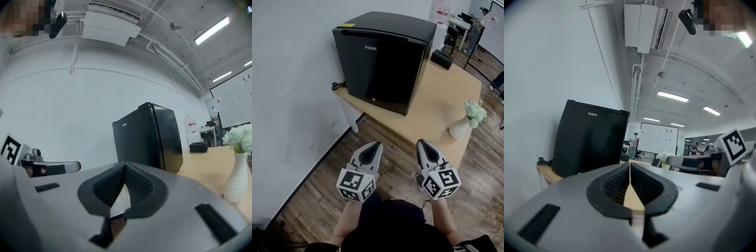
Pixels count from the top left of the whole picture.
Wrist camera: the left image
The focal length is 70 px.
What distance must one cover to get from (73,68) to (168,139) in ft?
4.62

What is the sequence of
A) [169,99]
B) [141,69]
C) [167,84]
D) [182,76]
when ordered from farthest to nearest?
[182,76] > [167,84] > [169,99] > [141,69]

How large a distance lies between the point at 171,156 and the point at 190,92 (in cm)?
412.3

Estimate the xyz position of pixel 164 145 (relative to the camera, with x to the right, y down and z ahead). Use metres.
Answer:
(0.198, 0.102, 0.350)

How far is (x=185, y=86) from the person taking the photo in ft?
8.74

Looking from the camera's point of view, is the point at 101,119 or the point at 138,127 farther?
the point at 101,119

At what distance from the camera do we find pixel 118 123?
58.2 centimetres

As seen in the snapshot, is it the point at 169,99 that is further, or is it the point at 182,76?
the point at 182,76

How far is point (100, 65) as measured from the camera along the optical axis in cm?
99.6

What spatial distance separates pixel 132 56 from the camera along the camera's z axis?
1.46 m

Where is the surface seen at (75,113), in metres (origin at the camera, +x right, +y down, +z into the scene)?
(-0.553, -0.132, 0.718)

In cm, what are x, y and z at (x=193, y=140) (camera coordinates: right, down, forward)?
(166.8, 36.2, 146.0)

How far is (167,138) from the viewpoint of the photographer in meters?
0.38

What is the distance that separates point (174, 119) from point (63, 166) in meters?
0.66

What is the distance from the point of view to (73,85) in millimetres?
763

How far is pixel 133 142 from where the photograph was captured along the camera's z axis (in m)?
0.45

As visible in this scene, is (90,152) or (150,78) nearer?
(90,152)

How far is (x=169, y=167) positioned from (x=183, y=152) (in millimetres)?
714

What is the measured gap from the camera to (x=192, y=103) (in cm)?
249.5

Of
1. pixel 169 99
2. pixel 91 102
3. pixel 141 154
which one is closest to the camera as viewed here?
pixel 141 154

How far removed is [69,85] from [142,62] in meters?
1.79

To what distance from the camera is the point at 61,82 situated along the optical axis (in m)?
0.69

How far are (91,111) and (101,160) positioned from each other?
55.9 cm
